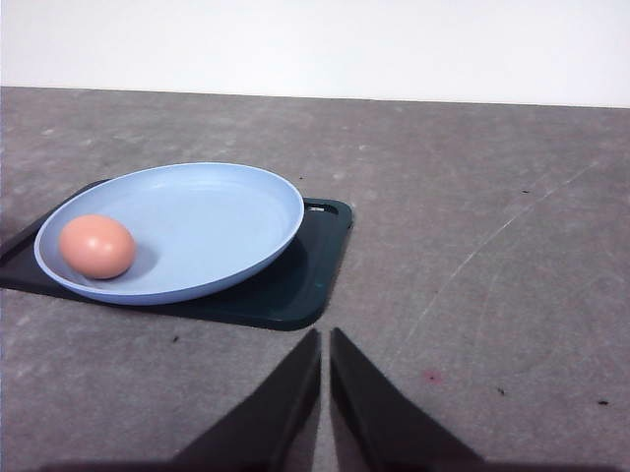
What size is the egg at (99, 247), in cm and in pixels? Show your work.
True size ≈ 5.2 cm
Endpoints: (62, 228), (131, 263)
Size in pixels = √((131 - 62)² + (263 - 228)²) = 77 px
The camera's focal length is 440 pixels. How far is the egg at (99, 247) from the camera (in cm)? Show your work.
Distance from the camera = focal length × true size / size in pixels = 440 × 5.2 / 77 = 29.7 cm
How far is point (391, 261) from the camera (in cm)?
35.0
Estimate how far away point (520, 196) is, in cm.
43.4
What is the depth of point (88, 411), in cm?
24.1
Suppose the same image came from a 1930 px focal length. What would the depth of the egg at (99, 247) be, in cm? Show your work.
Distance from the camera = focal length × true size / size in pixels = 1930 × 5.2 / 77 = 130.3 cm
